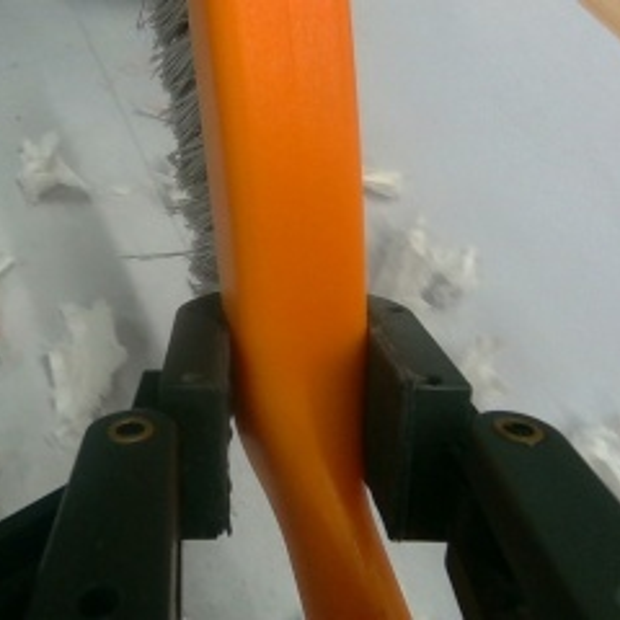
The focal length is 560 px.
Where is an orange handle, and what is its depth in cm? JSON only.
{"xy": [272, 45], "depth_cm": 7.9}
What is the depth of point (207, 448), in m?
0.076
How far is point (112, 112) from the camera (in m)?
0.285
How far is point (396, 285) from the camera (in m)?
0.240
